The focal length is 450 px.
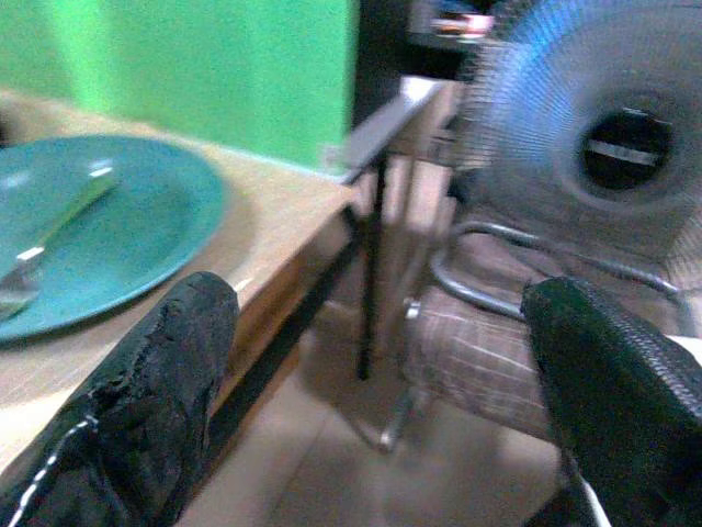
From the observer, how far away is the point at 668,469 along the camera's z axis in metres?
0.059

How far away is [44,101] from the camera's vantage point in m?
0.521

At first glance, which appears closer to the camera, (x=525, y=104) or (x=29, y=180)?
(x=29, y=180)

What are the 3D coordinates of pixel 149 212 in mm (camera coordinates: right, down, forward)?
(-151, -36, 334)

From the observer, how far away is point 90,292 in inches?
10.54

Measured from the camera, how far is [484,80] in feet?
1.968

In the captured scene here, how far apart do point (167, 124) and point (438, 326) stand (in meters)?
0.438

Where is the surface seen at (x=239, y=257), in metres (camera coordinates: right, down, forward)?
(-0.078, -0.002, 0.313)

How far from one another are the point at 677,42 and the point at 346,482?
2.693ft

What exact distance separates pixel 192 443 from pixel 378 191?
25.34 inches

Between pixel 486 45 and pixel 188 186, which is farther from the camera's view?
pixel 486 45

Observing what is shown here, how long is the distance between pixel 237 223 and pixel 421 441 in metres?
0.709

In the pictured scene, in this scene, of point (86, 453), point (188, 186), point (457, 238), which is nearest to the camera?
point (86, 453)

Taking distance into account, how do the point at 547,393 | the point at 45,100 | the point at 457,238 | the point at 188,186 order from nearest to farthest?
the point at 547,393 < the point at 188,186 < the point at 45,100 < the point at 457,238

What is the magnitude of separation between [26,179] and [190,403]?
1.189ft

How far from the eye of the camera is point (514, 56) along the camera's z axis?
0.556 m

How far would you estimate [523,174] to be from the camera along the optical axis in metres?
0.616

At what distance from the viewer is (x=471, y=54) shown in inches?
23.81

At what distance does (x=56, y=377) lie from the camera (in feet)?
0.755

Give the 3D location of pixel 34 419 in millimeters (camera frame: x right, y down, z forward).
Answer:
(-150, 75, 212)

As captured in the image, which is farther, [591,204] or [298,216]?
[591,204]

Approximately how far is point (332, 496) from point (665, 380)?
0.869 metres

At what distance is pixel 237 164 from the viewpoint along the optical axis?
0.424 metres
